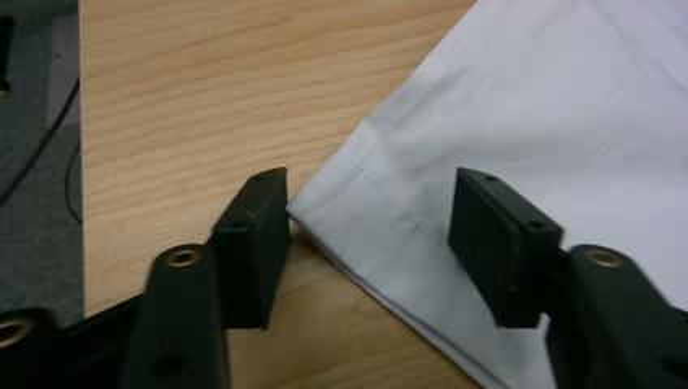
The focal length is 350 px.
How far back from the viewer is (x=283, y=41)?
5.97 inches

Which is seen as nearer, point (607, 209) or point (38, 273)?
point (607, 209)

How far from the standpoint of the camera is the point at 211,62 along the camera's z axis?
14.5 cm

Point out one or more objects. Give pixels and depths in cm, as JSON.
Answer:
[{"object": "sleeve hem", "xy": [382, 201], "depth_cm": 10.5}]

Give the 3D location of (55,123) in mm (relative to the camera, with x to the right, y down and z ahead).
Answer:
(-789, -195, 956)

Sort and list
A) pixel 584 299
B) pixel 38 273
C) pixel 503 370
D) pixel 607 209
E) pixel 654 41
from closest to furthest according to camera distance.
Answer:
pixel 584 299
pixel 503 370
pixel 607 209
pixel 654 41
pixel 38 273

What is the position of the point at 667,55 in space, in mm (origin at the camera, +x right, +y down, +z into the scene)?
(126, -54, 136)

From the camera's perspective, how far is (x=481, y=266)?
8.0 cm

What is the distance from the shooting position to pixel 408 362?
9.2 cm

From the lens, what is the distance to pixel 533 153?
0.355 feet

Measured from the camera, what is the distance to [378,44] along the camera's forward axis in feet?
0.50

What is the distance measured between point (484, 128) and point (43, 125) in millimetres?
1220

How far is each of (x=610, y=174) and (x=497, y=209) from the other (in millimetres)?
71

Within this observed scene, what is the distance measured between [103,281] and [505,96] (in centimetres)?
14.1

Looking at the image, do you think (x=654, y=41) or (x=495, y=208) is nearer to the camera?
(x=495, y=208)

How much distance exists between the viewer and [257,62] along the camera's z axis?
0.476 ft

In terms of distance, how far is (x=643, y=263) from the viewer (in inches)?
4.00

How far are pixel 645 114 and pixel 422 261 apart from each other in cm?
9.6
